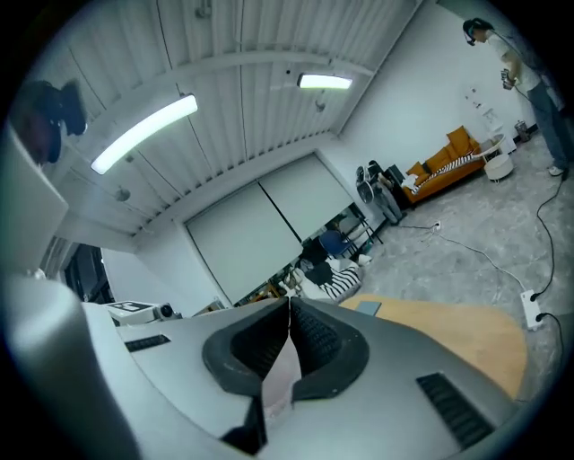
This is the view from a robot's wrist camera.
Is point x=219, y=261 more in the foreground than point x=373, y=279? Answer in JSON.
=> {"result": false}
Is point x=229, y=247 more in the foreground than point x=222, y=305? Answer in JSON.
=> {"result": false}
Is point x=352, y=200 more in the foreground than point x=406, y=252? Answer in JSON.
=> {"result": false}
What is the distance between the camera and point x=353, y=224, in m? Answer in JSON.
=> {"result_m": 2.63}
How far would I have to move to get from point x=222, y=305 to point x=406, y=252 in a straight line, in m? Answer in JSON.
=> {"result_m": 2.83}
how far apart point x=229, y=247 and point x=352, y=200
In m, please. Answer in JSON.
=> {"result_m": 3.01}
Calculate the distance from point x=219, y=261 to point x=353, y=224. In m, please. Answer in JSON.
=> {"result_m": 2.74}
